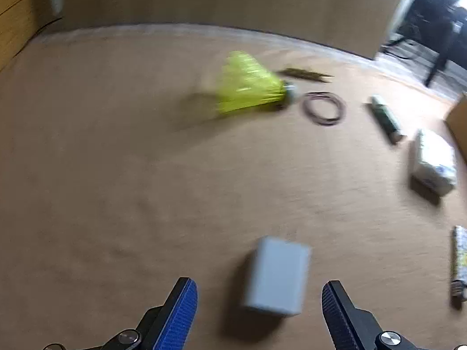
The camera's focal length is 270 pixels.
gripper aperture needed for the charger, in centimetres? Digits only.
3.8
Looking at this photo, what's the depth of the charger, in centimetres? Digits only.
16.6
